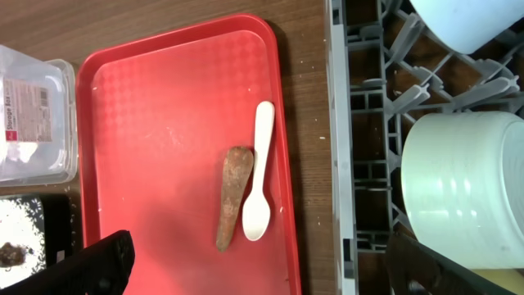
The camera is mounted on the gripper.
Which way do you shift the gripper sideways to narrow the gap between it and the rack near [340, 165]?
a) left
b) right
b)
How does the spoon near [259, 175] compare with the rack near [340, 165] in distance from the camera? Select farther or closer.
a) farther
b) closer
a)
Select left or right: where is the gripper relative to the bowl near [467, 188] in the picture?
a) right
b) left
b)
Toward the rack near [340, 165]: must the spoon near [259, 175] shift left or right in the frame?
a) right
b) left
a)
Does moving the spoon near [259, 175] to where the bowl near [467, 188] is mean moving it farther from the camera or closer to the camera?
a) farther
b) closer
b)
